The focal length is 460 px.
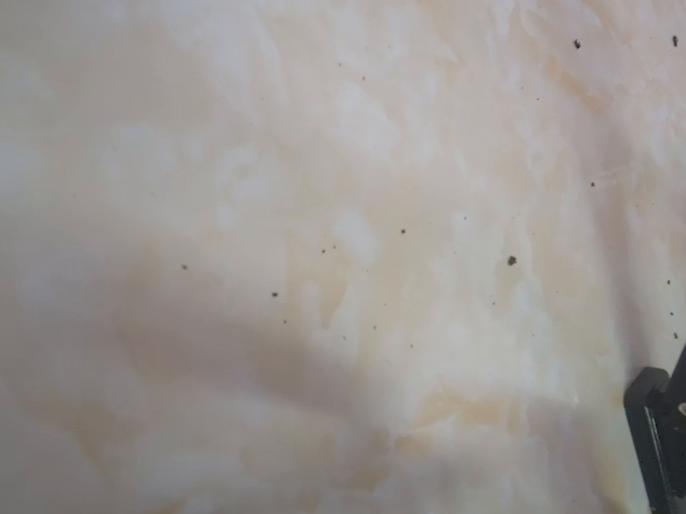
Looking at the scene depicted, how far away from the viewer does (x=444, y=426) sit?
0.140 metres

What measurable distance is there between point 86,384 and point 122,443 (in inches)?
0.52

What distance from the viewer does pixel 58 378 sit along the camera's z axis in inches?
3.42

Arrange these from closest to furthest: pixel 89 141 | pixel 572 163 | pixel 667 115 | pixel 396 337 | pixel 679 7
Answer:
1. pixel 89 141
2. pixel 396 337
3. pixel 572 163
4. pixel 667 115
5. pixel 679 7

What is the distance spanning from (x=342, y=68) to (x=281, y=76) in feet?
0.069

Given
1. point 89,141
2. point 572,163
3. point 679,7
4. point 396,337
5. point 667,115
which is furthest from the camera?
point 679,7

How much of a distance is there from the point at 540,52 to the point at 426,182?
0.095 meters

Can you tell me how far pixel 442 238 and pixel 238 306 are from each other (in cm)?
7.3

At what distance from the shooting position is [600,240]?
0.210 metres

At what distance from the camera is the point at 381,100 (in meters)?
0.144

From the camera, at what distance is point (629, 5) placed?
0.846 feet

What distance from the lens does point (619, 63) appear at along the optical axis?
24.3 cm

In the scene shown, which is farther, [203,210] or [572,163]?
[572,163]

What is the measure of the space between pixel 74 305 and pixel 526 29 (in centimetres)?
19.2

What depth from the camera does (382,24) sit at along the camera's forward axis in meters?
0.149

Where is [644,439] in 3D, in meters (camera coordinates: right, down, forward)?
(0.137, 0.078, 0.200)

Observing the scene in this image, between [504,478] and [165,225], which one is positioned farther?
[504,478]

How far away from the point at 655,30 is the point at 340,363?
0.281 meters

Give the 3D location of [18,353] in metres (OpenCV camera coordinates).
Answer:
(-0.060, 0.017, 0.084)

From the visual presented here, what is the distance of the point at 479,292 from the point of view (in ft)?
0.517

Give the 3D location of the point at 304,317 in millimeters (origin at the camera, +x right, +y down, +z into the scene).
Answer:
(-10, 15, 118)

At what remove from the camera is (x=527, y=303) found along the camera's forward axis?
17.2cm
